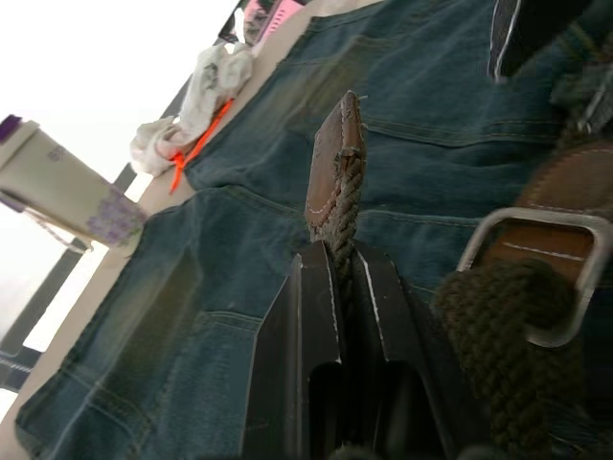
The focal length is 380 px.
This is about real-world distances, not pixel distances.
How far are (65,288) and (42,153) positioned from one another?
338 millimetres

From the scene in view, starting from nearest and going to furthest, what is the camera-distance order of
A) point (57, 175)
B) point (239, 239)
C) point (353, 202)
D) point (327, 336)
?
point (327, 336)
point (353, 202)
point (239, 239)
point (57, 175)

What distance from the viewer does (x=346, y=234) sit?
0.085 m

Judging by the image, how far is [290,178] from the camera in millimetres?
294

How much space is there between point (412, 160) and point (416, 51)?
0.126 metres

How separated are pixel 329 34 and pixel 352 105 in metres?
0.406

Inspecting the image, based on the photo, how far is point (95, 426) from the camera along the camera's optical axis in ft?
0.883

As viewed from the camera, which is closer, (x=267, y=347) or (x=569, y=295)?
(x=267, y=347)

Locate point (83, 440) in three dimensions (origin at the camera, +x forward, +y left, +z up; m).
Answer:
(0.267, 0.158, -0.153)

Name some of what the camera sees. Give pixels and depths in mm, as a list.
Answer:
- braided belt (337, 182): 90 mm

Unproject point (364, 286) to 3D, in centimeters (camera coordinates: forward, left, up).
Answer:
(7.1, -1.2, -1.1)

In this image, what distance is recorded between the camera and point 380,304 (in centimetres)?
6.5

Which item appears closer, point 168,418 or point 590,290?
point 590,290

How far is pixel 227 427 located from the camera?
0.657 ft

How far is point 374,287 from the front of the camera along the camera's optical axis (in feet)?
0.226

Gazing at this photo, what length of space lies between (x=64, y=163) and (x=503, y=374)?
0.469 metres

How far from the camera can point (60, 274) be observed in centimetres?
64.7

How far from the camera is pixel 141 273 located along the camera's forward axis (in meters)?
0.397
